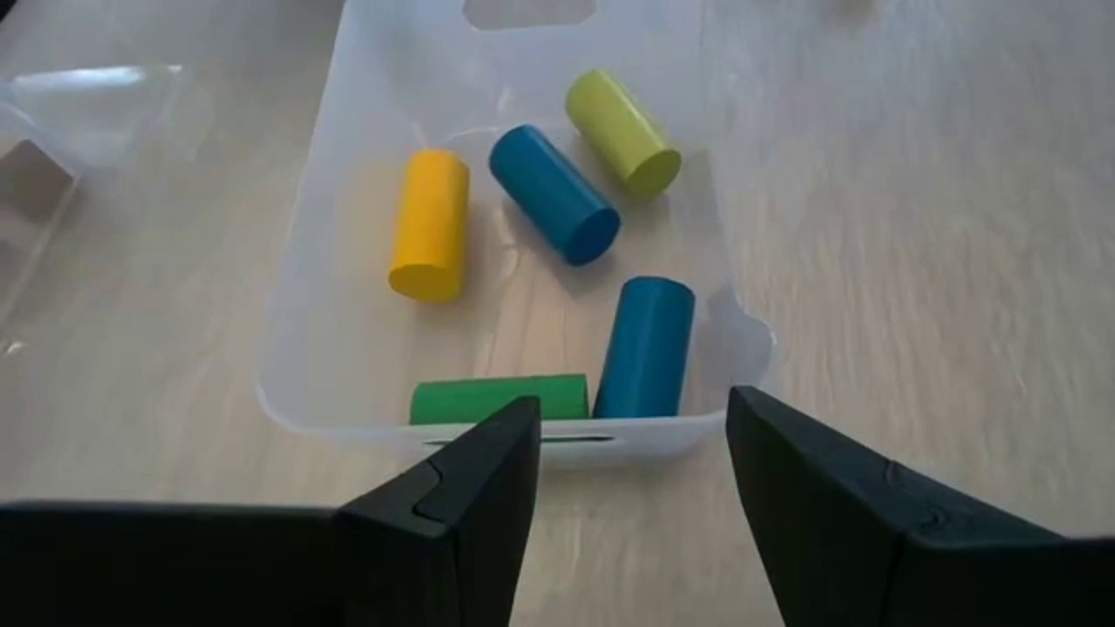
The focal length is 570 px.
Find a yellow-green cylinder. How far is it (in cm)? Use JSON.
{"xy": [614, 122], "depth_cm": 24.3}
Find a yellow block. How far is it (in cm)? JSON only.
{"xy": [427, 258], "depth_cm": 22.0}
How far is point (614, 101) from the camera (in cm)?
24.7
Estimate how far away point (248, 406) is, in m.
0.233
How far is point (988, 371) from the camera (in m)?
0.213
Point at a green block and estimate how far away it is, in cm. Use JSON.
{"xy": [446, 401], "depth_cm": 18.9}
